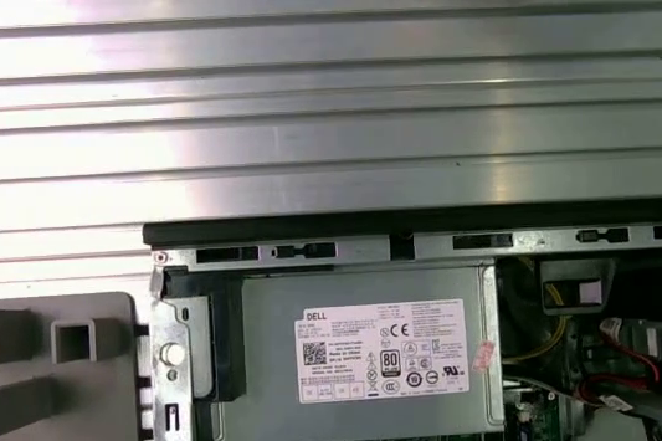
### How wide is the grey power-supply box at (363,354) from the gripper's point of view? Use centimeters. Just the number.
7.6

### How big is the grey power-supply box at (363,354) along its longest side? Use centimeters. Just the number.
11.5

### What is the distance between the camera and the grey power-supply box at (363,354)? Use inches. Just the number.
8.8

